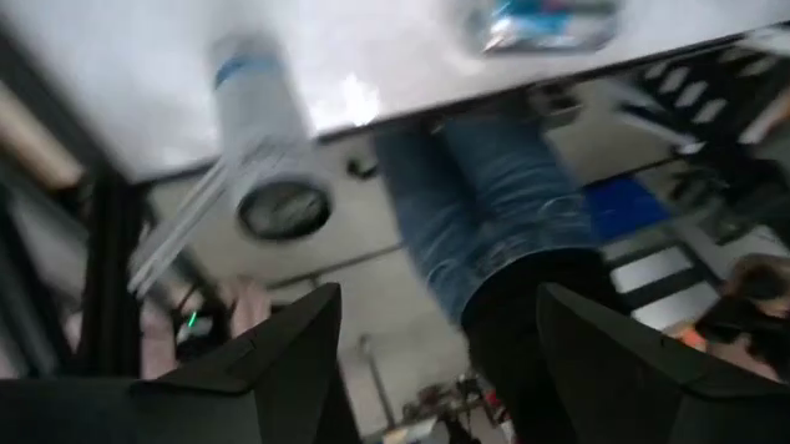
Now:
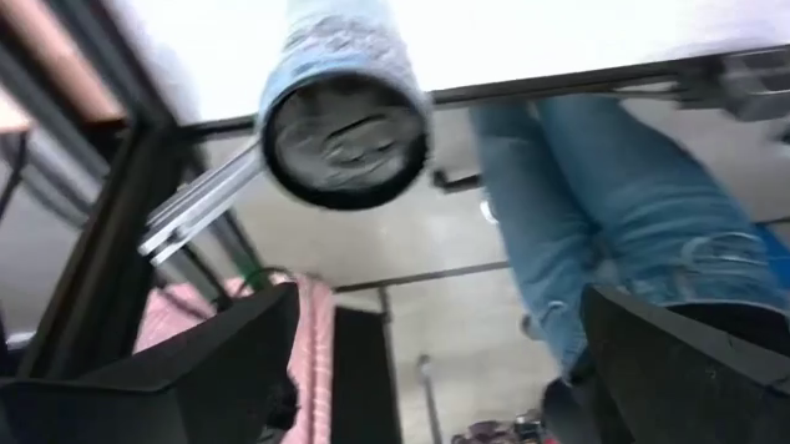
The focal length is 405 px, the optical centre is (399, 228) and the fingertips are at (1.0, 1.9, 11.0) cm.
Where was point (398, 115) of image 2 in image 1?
[312, 190]
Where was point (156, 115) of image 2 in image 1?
[111, 179]
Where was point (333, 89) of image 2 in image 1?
[274, 186]
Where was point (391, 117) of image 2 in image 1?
[307, 192]
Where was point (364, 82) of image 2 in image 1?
[289, 183]
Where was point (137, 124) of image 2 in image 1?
[97, 189]
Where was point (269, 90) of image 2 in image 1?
[239, 193]
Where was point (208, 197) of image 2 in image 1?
[171, 238]
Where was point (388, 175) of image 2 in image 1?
[313, 216]
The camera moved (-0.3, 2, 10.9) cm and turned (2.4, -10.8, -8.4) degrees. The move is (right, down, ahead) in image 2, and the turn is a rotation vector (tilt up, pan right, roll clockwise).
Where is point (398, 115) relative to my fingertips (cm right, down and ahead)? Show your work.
Same point in image 1: (312, 190)
Lens distortion: small
With the camera's turn undone = (312, 190) rotated by (-2.4, 10.8, 8.4) degrees = (395, 201)
Shift in y = 201 - 115 = 86 px
Pixels from centre = 201 - 228 = -27 px
Depth = (focal length * move down - pixels from centre * move ahead) / shift = (405 * 2 - (-27) * 10.9) / 86 = (810 - (-294.3)) / 86 = 1104.3 / 86 = 12.8 cm
Right of the camera = (x - centre x) * depth / focal length = (398 - 399) * 12.8 / 405 = 0.0 cm
Down from the camera = (y - centre y) * depth / focal length = (115 - 228) * 12.8 / 405 = -3.6 cm
From the fingertips = (right, down, depth) - fingertips = (0.0, -3.6, 12.8) - (1.0, 1.9, 11.0) = (-1.0, -5.5, 1.8) cm
Would the fingertips close on that exact spot? no
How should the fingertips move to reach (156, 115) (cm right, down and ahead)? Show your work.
Same point in image 1: (111, 179)
Lens distortion: small
With the camera's turn undone = (111, 179) rotated by (-2.4, 10.8, 8.4) degrees = (222, 168)
Shift in x = 222 - 156 = 66 px
Pixels from centre = 222 - 399 = -177 px
Depth = (focal length * move right - pixels from centre * move ahead) / shift = (405 * (-0.3) - (-177) * 10.9) / 66 = (-121.5 - (-1929.3)) / 66 = 1807.8 / 66 = 27.4 cm
Right of the camera: about -16.7 cm
Down from the camera: about -7.8 cm
From the fingertips = (right, down, depth) - fingertips = (-16.7, -7.8, 27.4) - (1.0, 1.9, 11.0) = (-17.7, -9.7, 16.4) cm
Would the fingertips close on that exact spot? no
